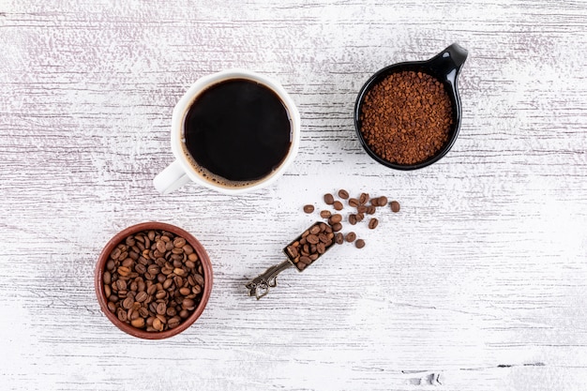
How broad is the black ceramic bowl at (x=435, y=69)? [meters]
0.072

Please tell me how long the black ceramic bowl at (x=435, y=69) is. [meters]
0.107

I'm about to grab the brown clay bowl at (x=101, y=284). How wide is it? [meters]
0.089

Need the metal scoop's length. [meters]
0.084

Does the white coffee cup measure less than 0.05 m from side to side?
No

